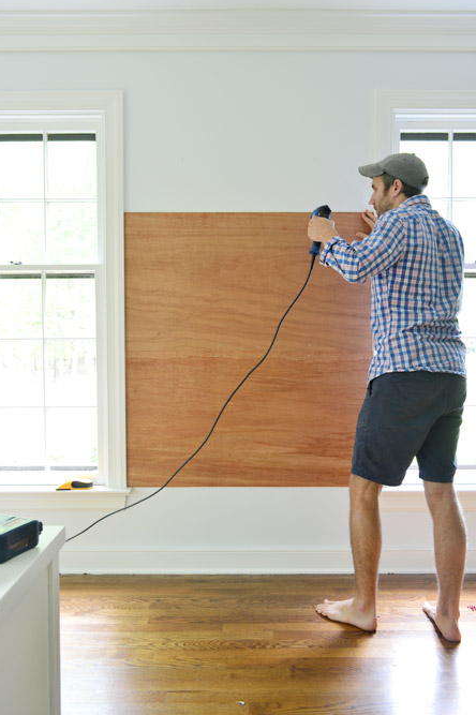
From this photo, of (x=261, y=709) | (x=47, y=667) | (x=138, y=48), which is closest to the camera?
(x=47, y=667)

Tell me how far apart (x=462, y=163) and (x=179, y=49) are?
5.03 feet

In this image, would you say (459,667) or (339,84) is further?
(339,84)

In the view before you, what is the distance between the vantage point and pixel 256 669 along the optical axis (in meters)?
1.76

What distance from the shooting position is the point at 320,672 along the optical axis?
1748mm

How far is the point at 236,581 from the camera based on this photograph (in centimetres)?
245

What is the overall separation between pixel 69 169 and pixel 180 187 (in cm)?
60

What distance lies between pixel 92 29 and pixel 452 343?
7.25 ft

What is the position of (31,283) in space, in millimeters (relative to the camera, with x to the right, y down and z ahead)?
(-1060, -380, 2636)

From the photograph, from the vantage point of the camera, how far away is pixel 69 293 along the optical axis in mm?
2641

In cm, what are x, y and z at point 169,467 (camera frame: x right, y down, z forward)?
(-34, 55, 255)

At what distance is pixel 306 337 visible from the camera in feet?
8.36

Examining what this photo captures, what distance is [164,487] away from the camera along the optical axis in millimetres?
2554

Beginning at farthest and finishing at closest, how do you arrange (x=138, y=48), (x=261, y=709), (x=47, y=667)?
1. (x=138, y=48)
2. (x=261, y=709)
3. (x=47, y=667)

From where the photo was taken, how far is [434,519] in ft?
6.61

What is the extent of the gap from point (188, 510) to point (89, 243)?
1.44 meters

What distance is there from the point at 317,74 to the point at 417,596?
2.50 meters

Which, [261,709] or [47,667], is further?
[261,709]

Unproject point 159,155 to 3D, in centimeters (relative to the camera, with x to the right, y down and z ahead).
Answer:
(-39, -99, 252)

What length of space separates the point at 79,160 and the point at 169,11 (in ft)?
2.67

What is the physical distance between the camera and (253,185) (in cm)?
253

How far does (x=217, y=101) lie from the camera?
2.51 metres

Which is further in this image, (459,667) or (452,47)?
(452,47)
